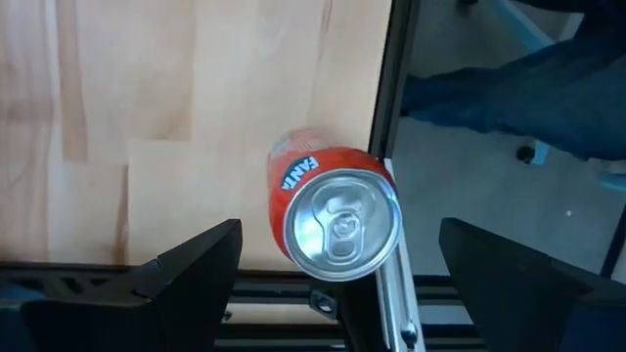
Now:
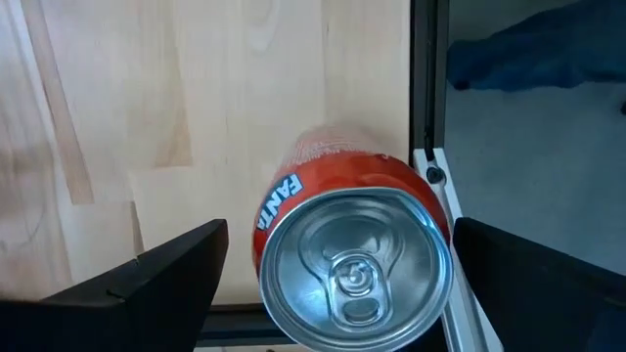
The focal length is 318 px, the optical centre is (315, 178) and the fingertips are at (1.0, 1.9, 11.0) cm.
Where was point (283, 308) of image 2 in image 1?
[294, 246]
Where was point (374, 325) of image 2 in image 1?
[350, 259]
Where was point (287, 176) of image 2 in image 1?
[305, 157]
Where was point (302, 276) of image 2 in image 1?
[311, 223]
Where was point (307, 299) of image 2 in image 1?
[310, 240]
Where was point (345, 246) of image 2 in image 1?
[341, 206]
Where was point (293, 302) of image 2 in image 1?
[301, 242]
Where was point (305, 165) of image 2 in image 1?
[318, 152]
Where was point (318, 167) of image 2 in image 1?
[328, 154]
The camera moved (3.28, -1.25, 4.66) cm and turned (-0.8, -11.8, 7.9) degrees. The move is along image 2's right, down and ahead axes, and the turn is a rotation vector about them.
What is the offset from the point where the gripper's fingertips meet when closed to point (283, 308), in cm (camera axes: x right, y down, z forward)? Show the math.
Same point in image 1: (294, 246)
Lens distortion: small
Without the rotation = (294, 246) rotated by (0.8, 11.8, -7.9) degrees = (369, 240)
Disparity in x = 369 − 283 = 86 px
Pixels from centre = 369 − 315 = 54 px
Depth = (focal length × move right − pixels from centre × move ahead) / disparity = (318 × 3.28 − 54 × 4.66) / 86 = (1043.04 − 251.64) / 86 = 791.4 / 86 = 9.2 cm
Right of the camera = (x − centre x) × depth / focal length = (283 − 315) × 9.2 / 318 = -0.9 cm
Down from the camera = (y − centre y) × depth / focal length = (308 − 178) × 9.2 / 318 = 3.8 cm
From the fingertips = (right, down, depth) − fingertips = (-0.9, 3.8, 9.2) − (1.0, 1.9, 11.0) = (-1.9, 1.9, -1.8) cm
Is that point where the fingertips would close? maybe
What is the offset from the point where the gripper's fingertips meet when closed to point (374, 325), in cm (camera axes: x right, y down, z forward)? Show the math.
Same point in image 1: (350, 259)
Lens distortion: small
Without the rotation = (350, 259) rotated by (0.8, 11.8, -7.9) degrees = (430, 248)
Disparity in y = 248 − 325 = -77 px
Pixels from centre = 248 − 178 = 70 px
Depth = (focal length × move down − pixels from centre × move ahead) / disparity = (318 × (-1.25) − 70 × 4.66) / (-77) = (-397.5 − 326.2) / (-77) = -723.7 / (-77) = 9.4 cm
Right of the camera = (x − centre x) × depth / focal length = (374 − 315) × 9.4 / 318 = 1.7 cm
Down from the camera = (y − centre y) × depth / focal length = (325 − 178) × 9.4 / 318 = 4.3 cm
From the fingertips = (right, down, depth) − fingertips = (1.7, 4.3, 9.4) − (1.0, 1.9, 11.0) = (0.7, 2.4, -1.6) cm
Is that point where the fingertips would close? maybe
